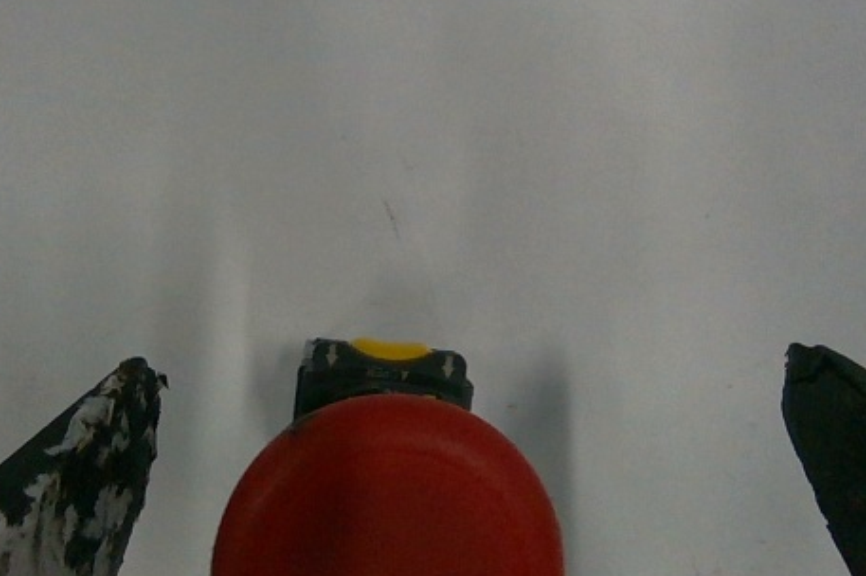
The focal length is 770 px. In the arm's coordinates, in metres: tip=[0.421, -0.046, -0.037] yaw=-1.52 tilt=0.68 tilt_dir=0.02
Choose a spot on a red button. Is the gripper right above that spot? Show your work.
Red button: pixel (387, 523)
Spot straight below the gripper: (460, 365)
Offset right in the image ≈ -0.012 m
Offset up in the image ≈ -0.014 m
Image right, in the arm's axes = (cos(yaw), sin(yaw)) = (cos(-1.52), sin(-1.52)) = (0.051, -0.999)
Image up, in the arm's axes = (-sin(yaw), cos(yaw)) = (0.999, 0.051)
Move = offset right × image right + offset up × image up = -0.012 × (0.051, -0.999) + (-0.014) × (0.999, 0.051) = (-0.015, 0.011) m
New position = tip + move = (0.421, -0.046) + (-0.015, 0.011) = (0.406, -0.035) m
Length of the move = √((-0.015)² + 0.011²) = 0.019 m
Lined up (within 0.02 m)? 0.019 < 0.02, so yes
